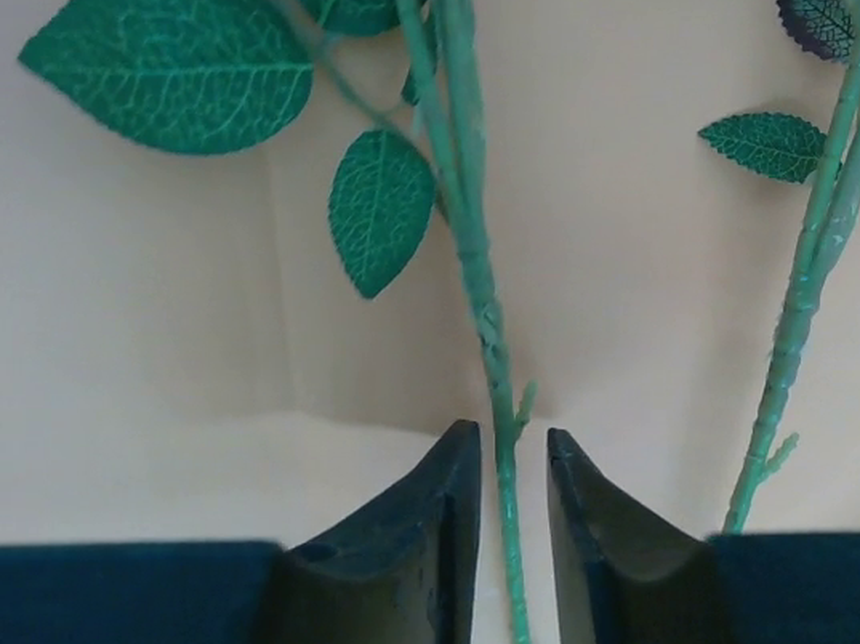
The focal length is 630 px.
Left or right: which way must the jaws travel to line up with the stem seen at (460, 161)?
Left for the stem seen at (460, 161).

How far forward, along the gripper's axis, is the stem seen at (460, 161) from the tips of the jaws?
The stem seen at (460, 161): 1.3 in.

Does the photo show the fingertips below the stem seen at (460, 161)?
Yes.

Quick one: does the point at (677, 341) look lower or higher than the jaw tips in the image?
The point at (677, 341) is higher in the image.

